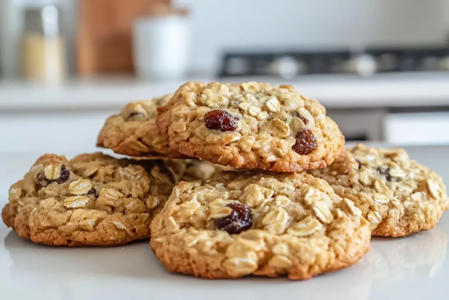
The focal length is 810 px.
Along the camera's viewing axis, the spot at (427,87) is 42.9 inches out.
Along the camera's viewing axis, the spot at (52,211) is 23.8 inches out.
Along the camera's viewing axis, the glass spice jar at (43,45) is 49.0 inches out.
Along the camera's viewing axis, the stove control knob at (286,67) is 46.4 inches out.
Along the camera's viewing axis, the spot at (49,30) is 49.6 inches out.
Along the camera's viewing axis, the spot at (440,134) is 43.2 inches out.
